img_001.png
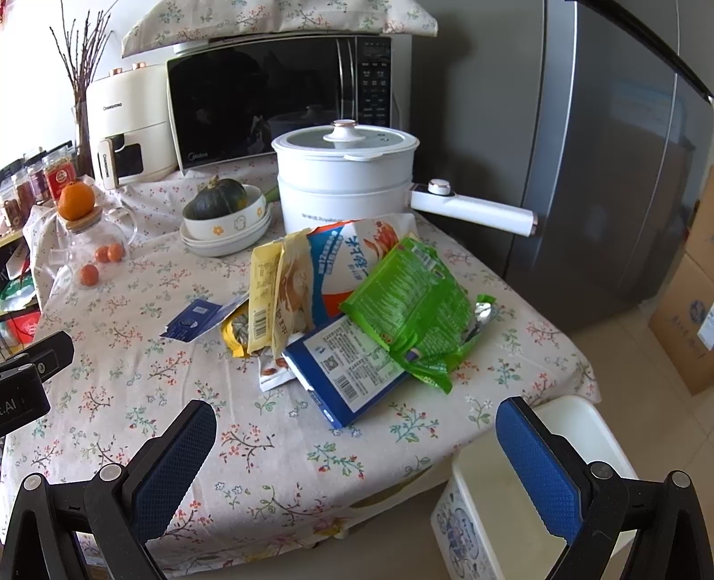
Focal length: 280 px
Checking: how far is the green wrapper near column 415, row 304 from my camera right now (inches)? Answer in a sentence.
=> Seen from the camera, the green wrapper near column 415, row 304 lies at a depth of 13.0 in.
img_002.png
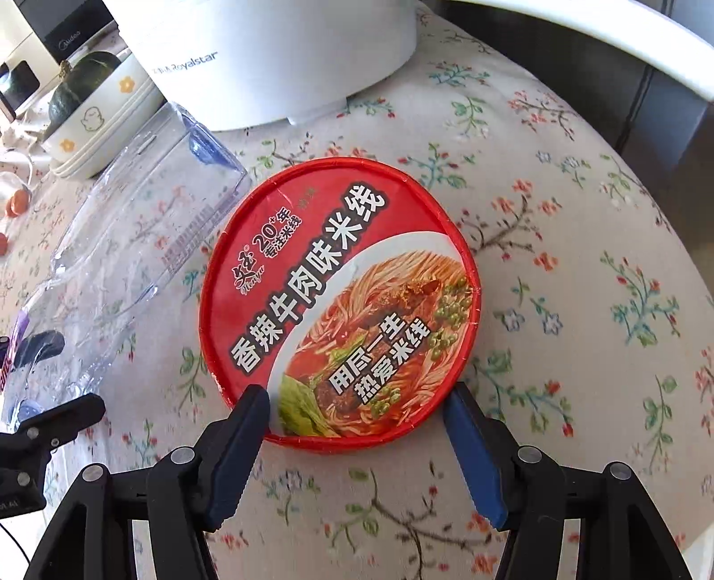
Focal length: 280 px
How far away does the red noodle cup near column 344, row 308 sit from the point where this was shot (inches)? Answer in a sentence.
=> The scene depth at the red noodle cup near column 344, row 308 is 4.4 in.
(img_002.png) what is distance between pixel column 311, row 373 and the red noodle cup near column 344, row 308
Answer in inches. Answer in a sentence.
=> The estimated distance from the red noodle cup near column 344, row 308 to pixel column 311, row 373 is 1.0 in.
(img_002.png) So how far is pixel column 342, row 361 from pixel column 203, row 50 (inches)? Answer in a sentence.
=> Measured in 3D, the distance from pixel column 342, row 361 to pixel column 203, row 50 is 6.9 in.
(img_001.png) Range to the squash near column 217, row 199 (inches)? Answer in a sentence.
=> The camera is separated from the squash near column 217, row 199 by 19.2 in.
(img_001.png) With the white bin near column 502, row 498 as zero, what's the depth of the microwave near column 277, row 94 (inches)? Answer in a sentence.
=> Measured from the camera, the microwave near column 277, row 94 sits behind the white bin near column 502, row 498 by 5.3 in.
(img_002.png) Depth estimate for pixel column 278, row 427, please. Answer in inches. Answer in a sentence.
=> The z-distance from the camera to pixel column 278, row 427 is 4.3 in.
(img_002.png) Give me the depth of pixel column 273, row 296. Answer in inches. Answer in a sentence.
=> The distance between the lens and pixel column 273, row 296 is 4.7 in.
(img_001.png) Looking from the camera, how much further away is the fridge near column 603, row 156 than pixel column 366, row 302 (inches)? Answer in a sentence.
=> Seen from the camera, the fridge near column 603, row 156 lies further off than pixel column 366, row 302 by about 4.6 in.
